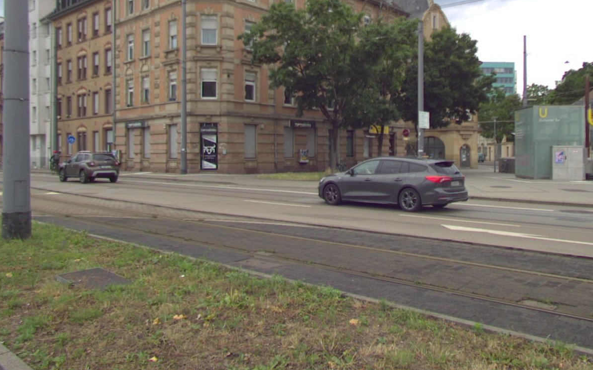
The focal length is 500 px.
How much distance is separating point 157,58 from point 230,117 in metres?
7.44

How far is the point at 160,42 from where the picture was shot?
117ft

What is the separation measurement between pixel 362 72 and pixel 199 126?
11.9m

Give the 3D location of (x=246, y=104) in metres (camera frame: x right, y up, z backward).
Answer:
(-3.50, 5.46, -34.72)

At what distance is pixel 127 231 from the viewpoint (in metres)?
10.1

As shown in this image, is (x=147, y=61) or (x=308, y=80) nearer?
(x=308, y=80)

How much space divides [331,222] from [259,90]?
25.9m

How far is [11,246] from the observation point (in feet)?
25.8

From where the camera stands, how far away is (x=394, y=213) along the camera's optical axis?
1286 centimetres

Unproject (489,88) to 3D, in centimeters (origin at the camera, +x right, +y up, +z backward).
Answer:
(1660, 808, -4159)

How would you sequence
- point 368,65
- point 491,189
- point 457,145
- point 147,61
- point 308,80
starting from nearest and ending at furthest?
1. point 491,189
2. point 308,80
3. point 368,65
4. point 147,61
5. point 457,145

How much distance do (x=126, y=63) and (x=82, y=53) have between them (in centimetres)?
837

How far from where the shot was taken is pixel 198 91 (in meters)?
33.4

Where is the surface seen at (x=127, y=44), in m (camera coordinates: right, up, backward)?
(-13.37, 10.86, -39.39)

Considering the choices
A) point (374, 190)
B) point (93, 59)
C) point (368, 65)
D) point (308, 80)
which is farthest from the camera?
point (93, 59)

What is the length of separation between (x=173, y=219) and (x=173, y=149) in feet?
79.7

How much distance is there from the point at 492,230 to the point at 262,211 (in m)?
6.04

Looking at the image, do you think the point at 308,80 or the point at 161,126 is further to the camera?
the point at 161,126

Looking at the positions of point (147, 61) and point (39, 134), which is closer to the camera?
point (147, 61)

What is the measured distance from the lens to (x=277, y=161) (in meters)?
37.3

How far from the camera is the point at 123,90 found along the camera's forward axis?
130 feet

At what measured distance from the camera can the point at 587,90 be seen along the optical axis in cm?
6751

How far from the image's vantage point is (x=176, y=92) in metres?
34.4
